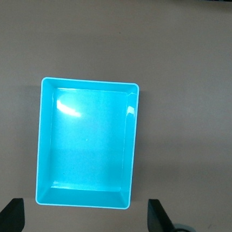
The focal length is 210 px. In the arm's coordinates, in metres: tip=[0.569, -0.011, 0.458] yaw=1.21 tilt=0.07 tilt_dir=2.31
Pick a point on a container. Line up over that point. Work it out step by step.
Container: at (44, 146)
Where the gripper would land: (90, 149)
Offset right in the picture ≈ -0.124 m
Offset up in the picture ≈ 0.015 m
Picture right, in the arm's axes = (cos(yaw), sin(yaw)) = (cos(1.21), sin(1.21)) = (0.353, 0.936)
Picture up, in the arm's axes = (-sin(yaw), cos(yaw)) = (-0.936, 0.353)
Move = offset right * picture right + offset up * picture up = -0.124 * (0.353, 0.936) + 0.015 * (-0.936, 0.353) = (-0.058, -0.111) m
Target = tip + move = (0.569, -0.011) + (-0.058, -0.111) = (0.511, -0.122) m
Length of the move = sqrt((-0.058)^2 + (-0.111)^2) = 0.125 m
Lined up before the move (within 0.02 m)? 0.125 >= 0.02, so no
